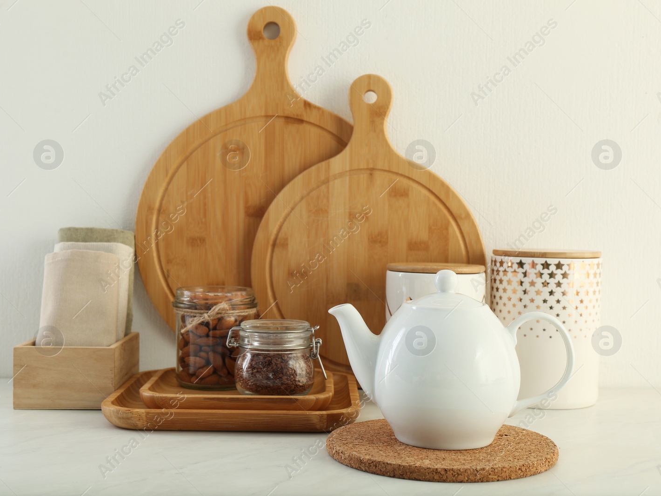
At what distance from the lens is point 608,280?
1029mm

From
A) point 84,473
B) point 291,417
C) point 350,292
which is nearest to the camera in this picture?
point 84,473

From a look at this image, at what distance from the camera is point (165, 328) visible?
105 cm

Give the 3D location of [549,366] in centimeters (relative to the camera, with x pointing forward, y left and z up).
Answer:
(87, -32, -17)

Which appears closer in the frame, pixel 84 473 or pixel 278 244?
pixel 84 473

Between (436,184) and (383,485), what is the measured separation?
0.54 m

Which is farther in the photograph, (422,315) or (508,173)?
(508,173)

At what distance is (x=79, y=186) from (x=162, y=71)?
250mm

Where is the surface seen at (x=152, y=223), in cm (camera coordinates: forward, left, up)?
(102, 31, 4)

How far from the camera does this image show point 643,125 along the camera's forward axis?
1.02 m

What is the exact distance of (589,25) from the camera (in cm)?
102

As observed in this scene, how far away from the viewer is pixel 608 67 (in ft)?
3.34

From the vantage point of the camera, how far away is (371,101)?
1.00 m

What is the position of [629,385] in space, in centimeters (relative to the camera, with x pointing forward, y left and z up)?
(104, -52, -24)

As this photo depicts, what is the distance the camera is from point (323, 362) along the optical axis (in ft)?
3.32

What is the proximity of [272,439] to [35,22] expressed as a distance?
2.73 feet

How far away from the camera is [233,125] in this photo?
102cm

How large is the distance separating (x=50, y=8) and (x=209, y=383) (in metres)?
0.72

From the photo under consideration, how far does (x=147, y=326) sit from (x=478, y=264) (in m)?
0.59

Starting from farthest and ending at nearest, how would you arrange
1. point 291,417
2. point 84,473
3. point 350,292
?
point 350,292 → point 291,417 → point 84,473

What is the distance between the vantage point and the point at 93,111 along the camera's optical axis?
104 cm

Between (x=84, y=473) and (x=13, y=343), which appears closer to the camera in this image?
(x=84, y=473)

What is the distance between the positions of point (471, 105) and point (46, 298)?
760mm
